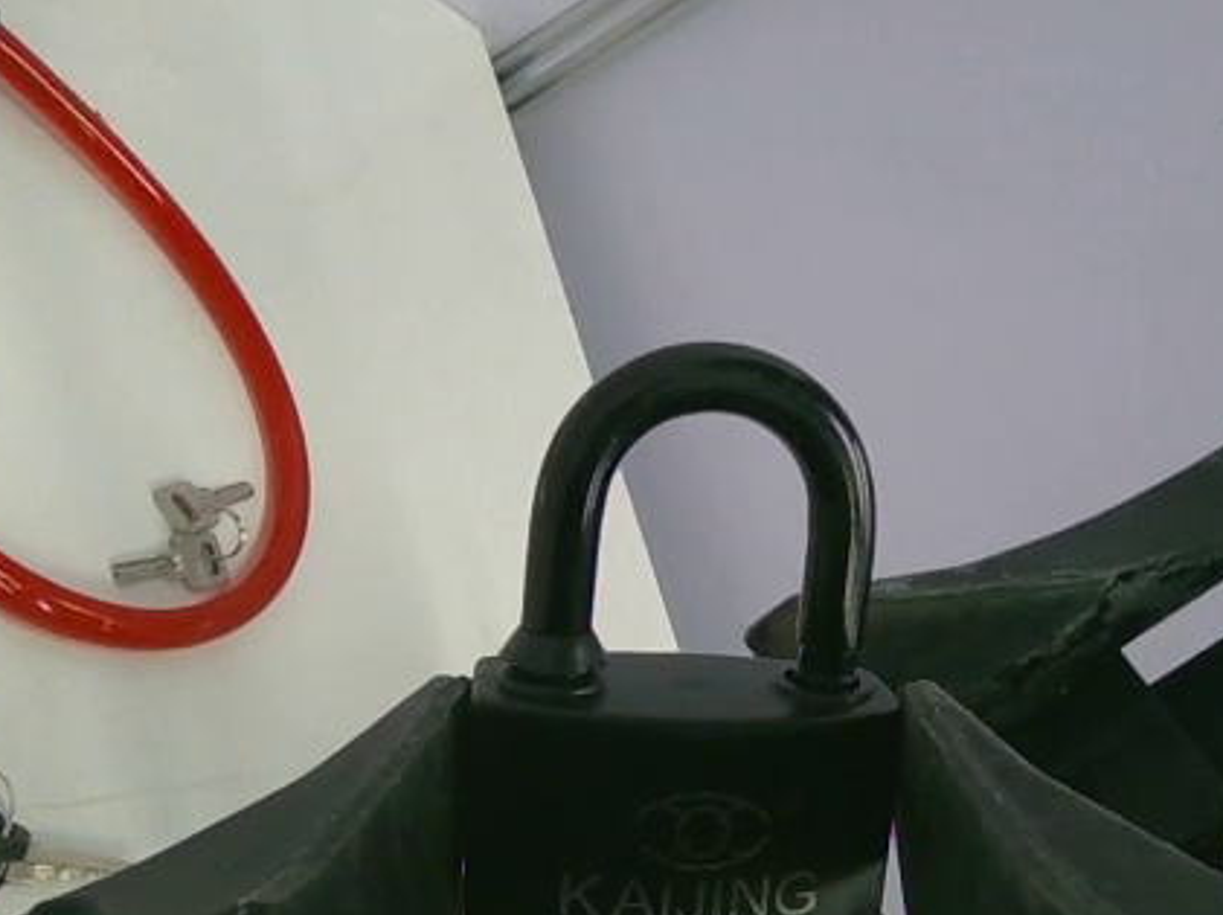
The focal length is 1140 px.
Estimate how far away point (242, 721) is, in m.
0.359
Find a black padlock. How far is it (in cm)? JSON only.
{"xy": [675, 875], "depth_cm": 13.2}
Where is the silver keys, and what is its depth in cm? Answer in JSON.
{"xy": [181, 533], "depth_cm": 36.2}
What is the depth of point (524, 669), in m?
0.132
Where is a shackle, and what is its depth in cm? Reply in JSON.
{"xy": [698, 483], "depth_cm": 71.5}
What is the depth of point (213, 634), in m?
0.352
